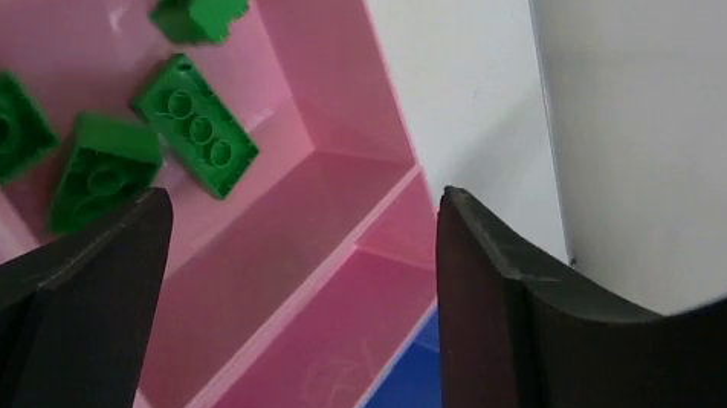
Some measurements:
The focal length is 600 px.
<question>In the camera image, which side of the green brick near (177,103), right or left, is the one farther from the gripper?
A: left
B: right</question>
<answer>A</answer>
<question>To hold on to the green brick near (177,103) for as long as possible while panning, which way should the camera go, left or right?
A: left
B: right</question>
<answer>A</answer>
